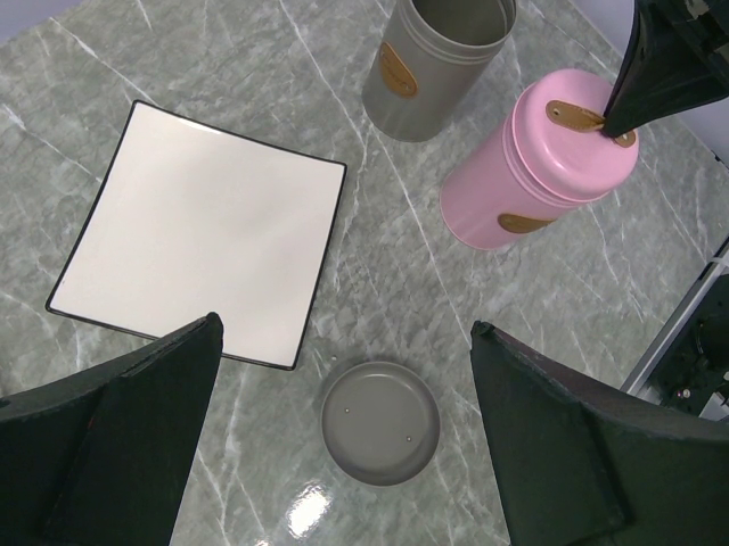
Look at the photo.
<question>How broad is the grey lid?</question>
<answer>111 millimetres.</answer>
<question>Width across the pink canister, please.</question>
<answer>95 millimetres.</answer>
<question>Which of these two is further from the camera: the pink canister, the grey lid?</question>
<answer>The grey lid.</answer>
